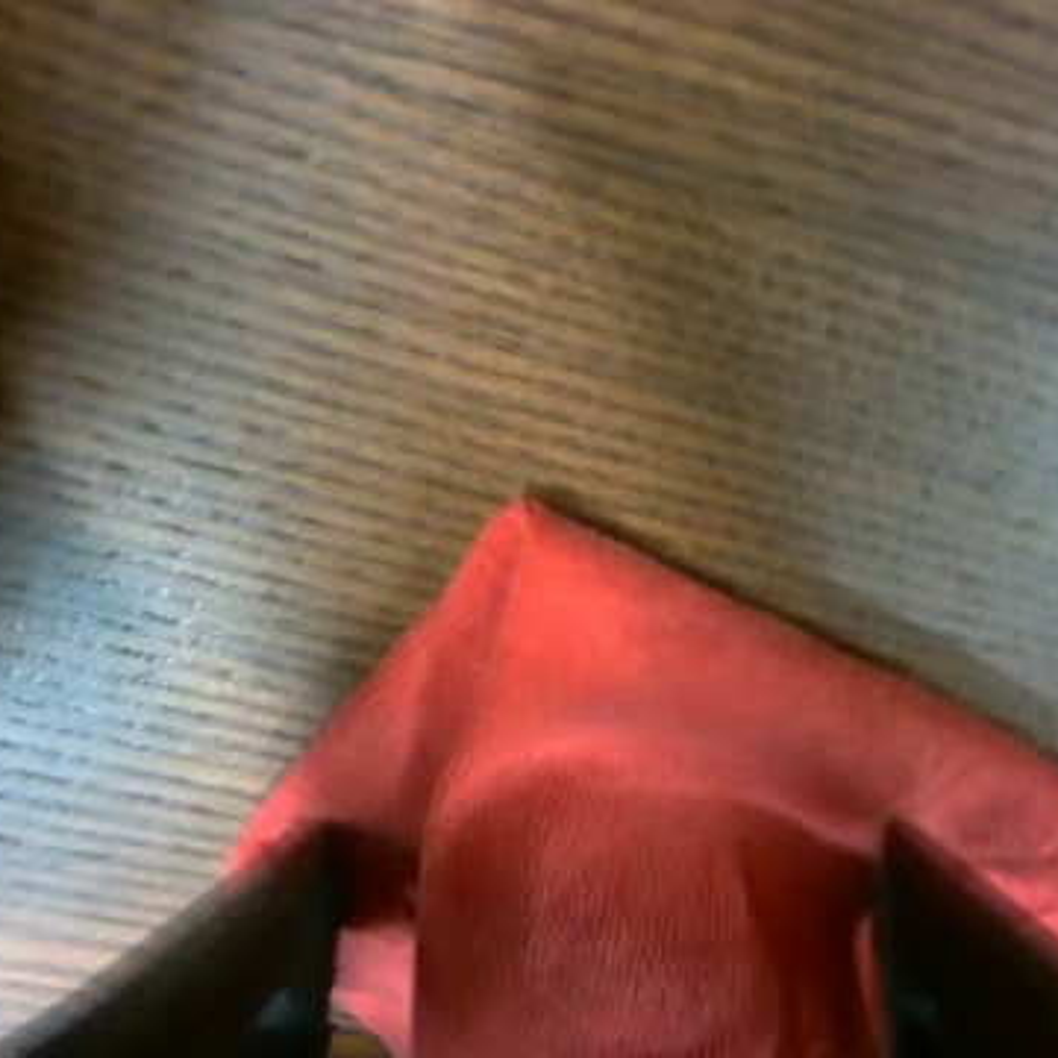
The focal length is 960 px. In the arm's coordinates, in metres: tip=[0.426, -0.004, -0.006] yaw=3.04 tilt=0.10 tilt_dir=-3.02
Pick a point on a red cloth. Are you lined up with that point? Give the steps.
Red cloth: pixel (618, 768)
Where the gripper would land: (605, 869)
Gap right in the picture ~ 0.002 m
Gap up in the picture ~ 0.012 m
Picture right, in the arm's axes = (cos(yaw), sin(yaw)) = (cos(3.04), sin(3.04)) = (-0.995, 0.101)
Picture up, in the arm's axes = (-sin(yaw), cos(yaw)) = (-0.101, -0.995)
Move = gap right * picture right + gap up * picture up = 0.002 * (-0.995, 0.101) + 0.012 * (-0.101, -0.995) = (-0.003, -0.012) m
Goal = tip + move = (0.426, -0.004) + (-0.003, -0.012) = (0.423, -0.016) m
Distance to move = sqrt((-0.003)**2 + (-0.012)**2) = 0.012 m
Lined up (within 0.02 m)? 0.012 < 0.02, so yes
